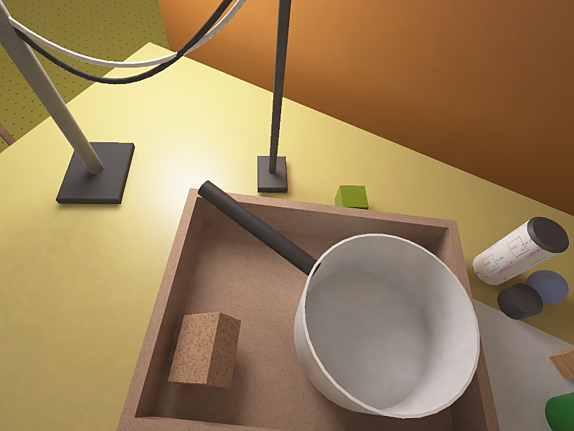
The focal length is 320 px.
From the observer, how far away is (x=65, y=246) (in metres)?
0.494

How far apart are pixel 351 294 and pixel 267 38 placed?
558mm

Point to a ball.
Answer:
(549,286)

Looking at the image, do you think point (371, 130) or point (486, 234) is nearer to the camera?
point (486, 234)

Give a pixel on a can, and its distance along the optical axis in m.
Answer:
[521, 251], 0.437 m

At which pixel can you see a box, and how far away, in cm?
(206,350), 37.3 cm

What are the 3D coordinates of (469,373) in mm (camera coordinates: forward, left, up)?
(339, -191, -165)

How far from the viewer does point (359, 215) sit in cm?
47.8

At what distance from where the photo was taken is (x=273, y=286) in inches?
19.13

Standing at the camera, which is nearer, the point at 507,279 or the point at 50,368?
the point at 50,368

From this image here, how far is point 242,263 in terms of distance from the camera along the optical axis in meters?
0.500

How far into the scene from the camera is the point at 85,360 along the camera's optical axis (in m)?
0.418

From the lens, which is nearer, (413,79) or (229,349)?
(229,349)

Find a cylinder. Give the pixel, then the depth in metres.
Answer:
(520, 302), 0.477 metres

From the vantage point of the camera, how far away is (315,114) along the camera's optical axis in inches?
27.14

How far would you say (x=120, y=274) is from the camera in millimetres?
480

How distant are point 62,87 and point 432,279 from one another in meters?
1.825

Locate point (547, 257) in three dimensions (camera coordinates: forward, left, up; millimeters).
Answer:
(423, -339, -55)

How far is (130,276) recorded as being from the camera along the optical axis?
0.479m

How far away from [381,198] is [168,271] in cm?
38.3

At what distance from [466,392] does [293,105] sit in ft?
1.900
